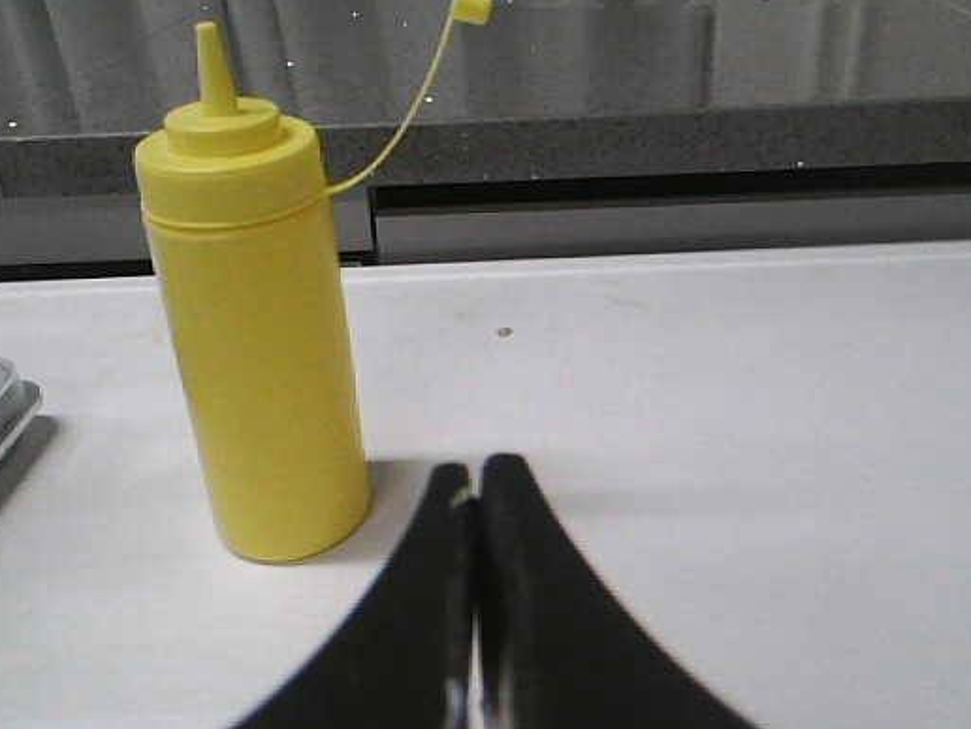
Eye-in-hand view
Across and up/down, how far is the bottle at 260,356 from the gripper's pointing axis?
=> 80 millimeters left and 68 millimeters down.
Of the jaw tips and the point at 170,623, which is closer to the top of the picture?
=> The jaw tips.
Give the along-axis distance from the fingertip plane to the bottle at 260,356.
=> Approximately 192 millimeters.
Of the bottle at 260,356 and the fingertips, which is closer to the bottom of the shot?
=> The fingertips.
